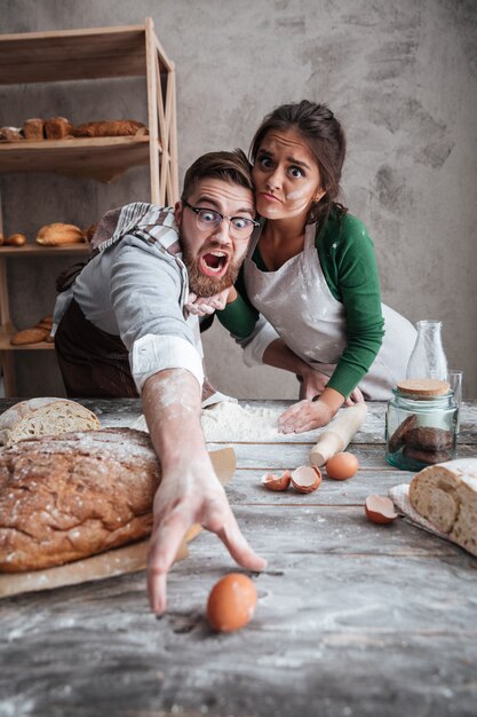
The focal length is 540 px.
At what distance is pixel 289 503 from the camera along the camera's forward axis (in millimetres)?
943

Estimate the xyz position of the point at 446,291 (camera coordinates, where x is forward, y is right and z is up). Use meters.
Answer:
(3.13, 1.21, 0.39)

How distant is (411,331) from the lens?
2.15 meters

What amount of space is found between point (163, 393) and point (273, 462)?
1.13 feet

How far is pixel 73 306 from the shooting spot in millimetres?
1857

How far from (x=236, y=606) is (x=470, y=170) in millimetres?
3011

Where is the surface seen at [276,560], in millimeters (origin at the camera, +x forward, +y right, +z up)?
(758, 53, -285)

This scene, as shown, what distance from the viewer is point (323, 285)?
173cm

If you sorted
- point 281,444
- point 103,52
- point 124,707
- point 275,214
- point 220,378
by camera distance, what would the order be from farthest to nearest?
point 220,378 > point 103,52 > point 275,214 > point 281,444 > point 124,707

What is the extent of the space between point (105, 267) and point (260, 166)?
538 mm

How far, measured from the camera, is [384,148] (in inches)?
117

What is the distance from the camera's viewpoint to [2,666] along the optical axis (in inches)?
22.2

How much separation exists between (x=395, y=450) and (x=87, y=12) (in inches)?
121

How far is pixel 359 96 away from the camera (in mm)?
2943

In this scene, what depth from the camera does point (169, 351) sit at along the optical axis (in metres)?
0.99

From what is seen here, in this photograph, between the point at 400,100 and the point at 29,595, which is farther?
the point at 400,100

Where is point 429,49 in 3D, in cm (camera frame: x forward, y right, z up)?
(288, 103, 166)

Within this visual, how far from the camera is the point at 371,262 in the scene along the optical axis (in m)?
1.68

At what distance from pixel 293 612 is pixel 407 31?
316 centimetres

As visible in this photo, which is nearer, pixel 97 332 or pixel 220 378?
pixel 97 332

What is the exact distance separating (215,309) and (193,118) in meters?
1.73

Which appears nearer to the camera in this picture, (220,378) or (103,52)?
(103,52)

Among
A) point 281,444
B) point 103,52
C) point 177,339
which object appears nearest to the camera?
point 177,339
